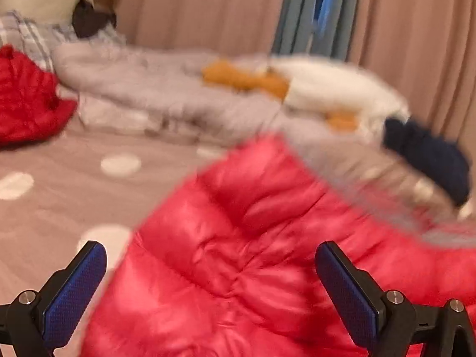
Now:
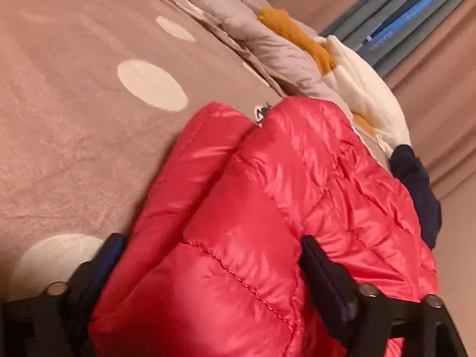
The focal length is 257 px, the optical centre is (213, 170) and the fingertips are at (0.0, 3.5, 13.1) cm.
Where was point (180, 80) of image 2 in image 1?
[129, 224]
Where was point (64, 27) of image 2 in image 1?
[31, 232]
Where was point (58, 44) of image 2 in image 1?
[31, 252]
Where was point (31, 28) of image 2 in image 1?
[10, 246]
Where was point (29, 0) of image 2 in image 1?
out of view
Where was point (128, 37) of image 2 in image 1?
[80, 207]
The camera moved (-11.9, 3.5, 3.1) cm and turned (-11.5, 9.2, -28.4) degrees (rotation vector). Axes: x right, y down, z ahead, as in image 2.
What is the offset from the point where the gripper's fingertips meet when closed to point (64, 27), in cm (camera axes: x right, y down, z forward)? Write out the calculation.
Same point in image 1: (31, 232)
Lens distortion: too large to triangulate
Depth by eye ≈ 17.0 cm
Right of the camera ≈ -13.0 cm
Down from the camera ≈ -12.4 cm
Offset = (right, down, depth) − fingertips = (-13.0, -12.4, 17.0) − (0.0, 3.5, 13.1) = (-13.0, -15.9, 3.9) cm
Between the fingers? no
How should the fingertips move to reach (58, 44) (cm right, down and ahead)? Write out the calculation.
Same point in image 1: (31, 252)
Lens distortion: too large to triangulate
Depth by eye ≈ 15.5 cm
Right of the camera ≈ -12.0 cm
Down from the camera ≈ -9.8 cm
Offset = (right, down, depth) − fingertips = (-12.0, -9.8, 15.5) − (0.0, 3.5, 13.1) = (-12.0, -13.3, 2.4) cm
Between the fingers? no
